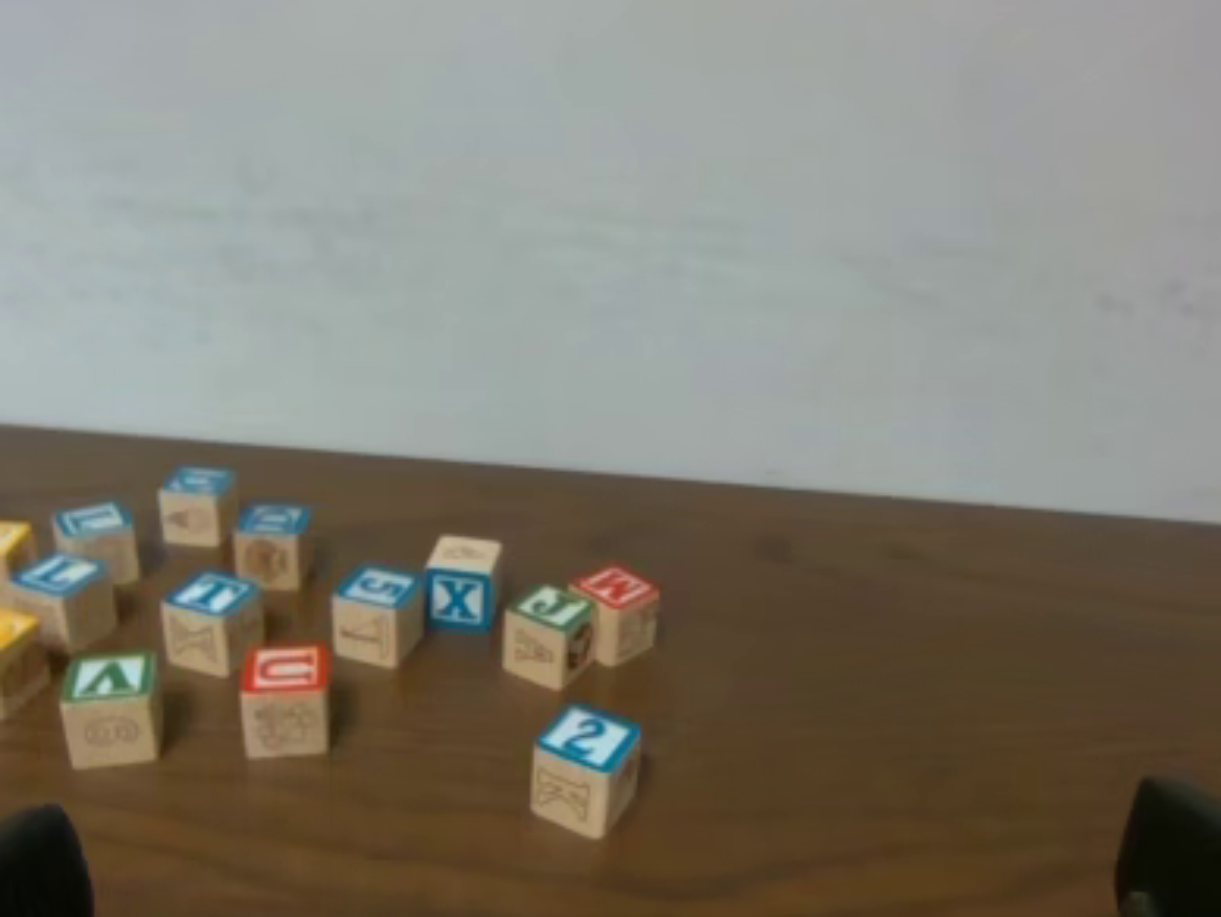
To bring the green block seen at [105, 676] to the cube seen at [585, 752], should the robot move it toward the left or the right side of the image?
Options: right | left
Answer: right
is the cube seen at [585, 752] less than 7 centimetres across
Options: Yes | No
Answer: Yes
